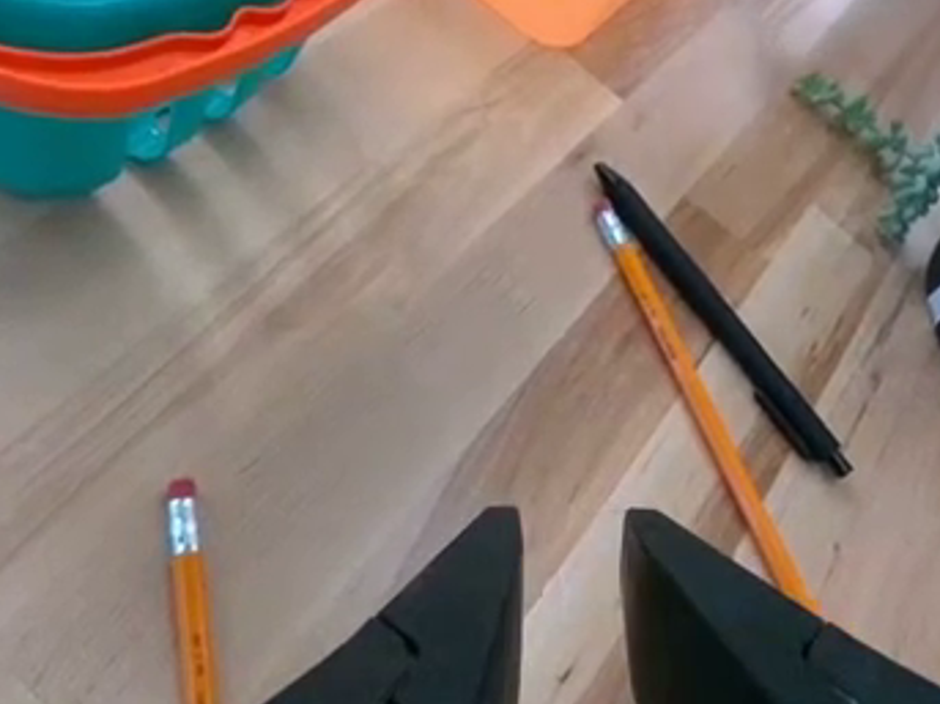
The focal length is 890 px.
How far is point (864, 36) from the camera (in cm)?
47.0
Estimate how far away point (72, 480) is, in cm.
22.8
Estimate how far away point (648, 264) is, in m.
0.338
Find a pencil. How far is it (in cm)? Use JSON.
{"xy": [776, 554], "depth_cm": 29.6}
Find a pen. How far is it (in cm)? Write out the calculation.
Position in the image: (793, 417)
Edge pixels: (595, 168), (839, 474)
Apparent size = sqrt((839 - 595)^2 + (474 - 168)^2) = 391 px
True size: about 14.8 cm
Depth = focal length * true size / apparent size = 890 * 14.8 / 391 = 33.7 cm
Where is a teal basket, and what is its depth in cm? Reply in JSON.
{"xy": [34, 154], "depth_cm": 22.8}
